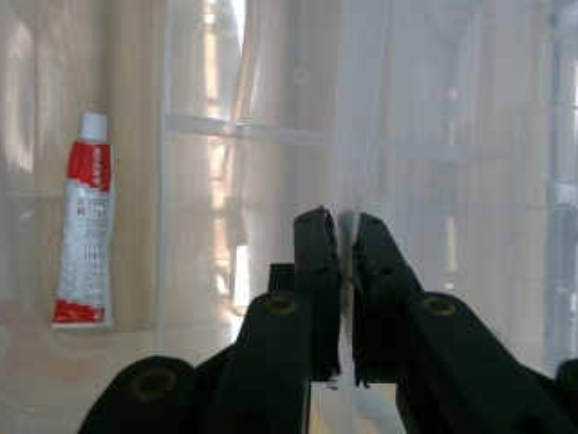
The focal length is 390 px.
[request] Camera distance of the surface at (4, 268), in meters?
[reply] 0.242 m, roughly.
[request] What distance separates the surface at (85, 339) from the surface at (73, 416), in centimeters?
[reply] That's roughly 5.1 cm.
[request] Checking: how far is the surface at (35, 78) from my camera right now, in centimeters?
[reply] That's 24.0 cm.
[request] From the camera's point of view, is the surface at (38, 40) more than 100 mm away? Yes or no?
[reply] Yes.
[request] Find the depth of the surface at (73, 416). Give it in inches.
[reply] The surface at (73, 416) sits about 10.2 in away.
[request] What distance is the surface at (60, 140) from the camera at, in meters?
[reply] Depth: 0.245 m.
